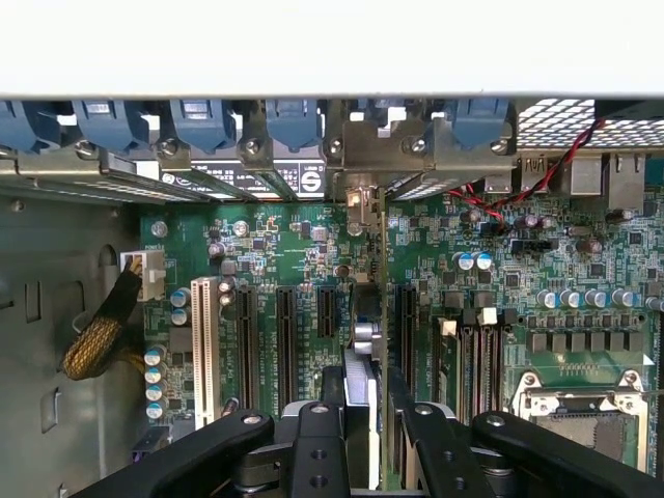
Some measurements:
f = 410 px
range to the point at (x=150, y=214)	8.2 in
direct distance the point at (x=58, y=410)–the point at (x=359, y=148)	6.0 in
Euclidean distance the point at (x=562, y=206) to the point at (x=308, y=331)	5.8 in
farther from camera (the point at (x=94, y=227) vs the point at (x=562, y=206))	The point at (x=562, y=206)
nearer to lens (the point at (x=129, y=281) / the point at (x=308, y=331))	The point at (x=129, y=281)
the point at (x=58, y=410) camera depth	6.1 in
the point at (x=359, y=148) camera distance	4.0 in
